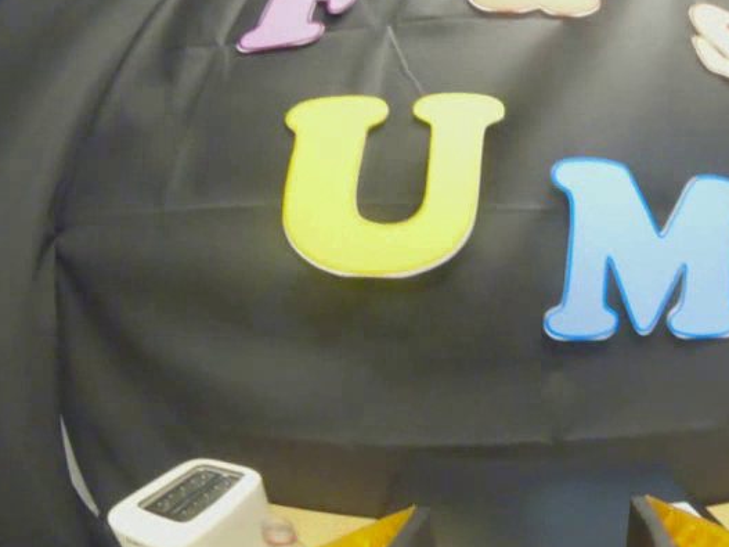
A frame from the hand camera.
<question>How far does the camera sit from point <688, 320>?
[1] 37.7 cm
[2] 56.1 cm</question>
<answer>2</answer>
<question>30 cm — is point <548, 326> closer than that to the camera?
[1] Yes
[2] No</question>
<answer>2</answer>
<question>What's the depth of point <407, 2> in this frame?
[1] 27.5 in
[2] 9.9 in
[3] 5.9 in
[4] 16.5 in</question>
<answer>1</answer>
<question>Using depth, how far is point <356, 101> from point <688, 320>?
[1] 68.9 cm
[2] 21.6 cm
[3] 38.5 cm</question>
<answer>1</answer>
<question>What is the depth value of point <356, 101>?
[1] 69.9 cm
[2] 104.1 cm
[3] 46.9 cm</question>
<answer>1</answer>
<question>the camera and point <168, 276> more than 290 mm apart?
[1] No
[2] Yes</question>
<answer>2</answer>
